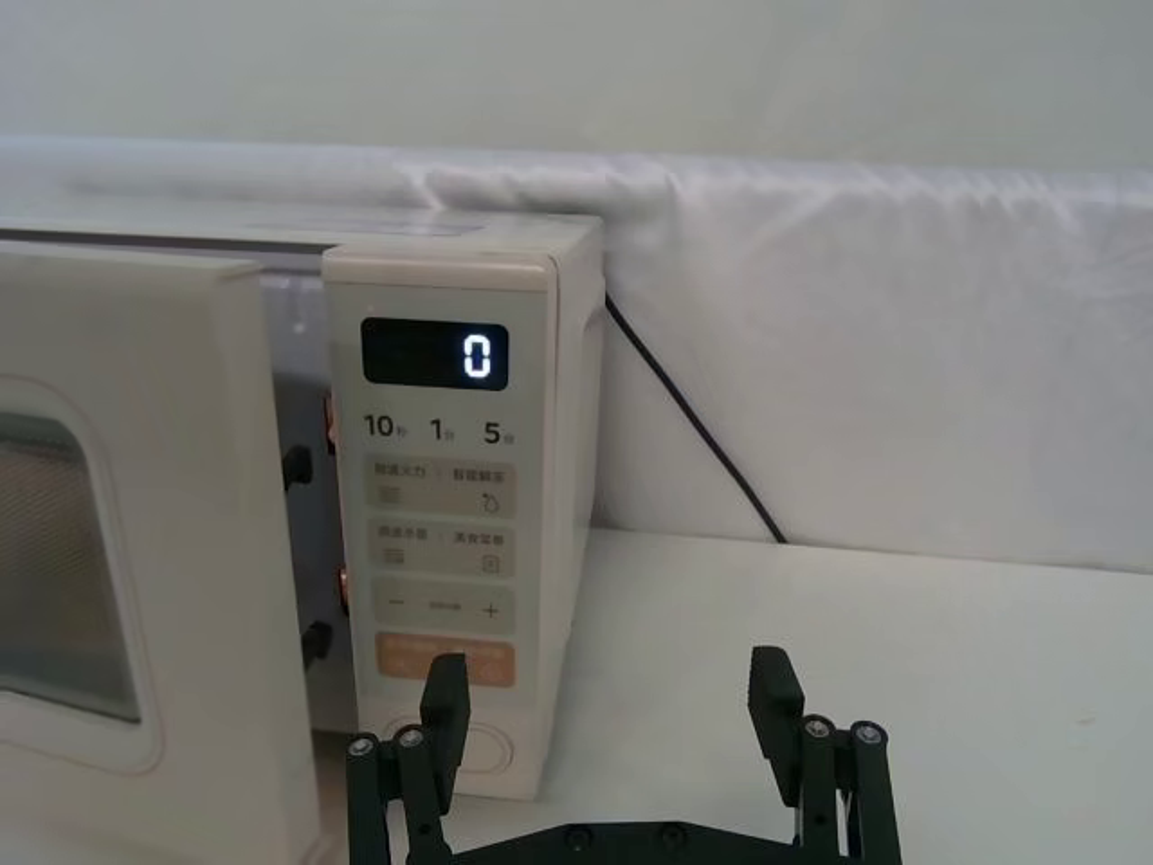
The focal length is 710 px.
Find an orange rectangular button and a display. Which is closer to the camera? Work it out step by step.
Orange rectangular button: at (406, 656), depth ≈ 30.2 cm
Display: at (462, 355), depth ≈ 25.4 cm
Compare the depths: 25.4 < 30.2
Answer: display
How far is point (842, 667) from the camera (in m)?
0.452
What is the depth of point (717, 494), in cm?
59.7
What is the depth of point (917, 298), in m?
0.517
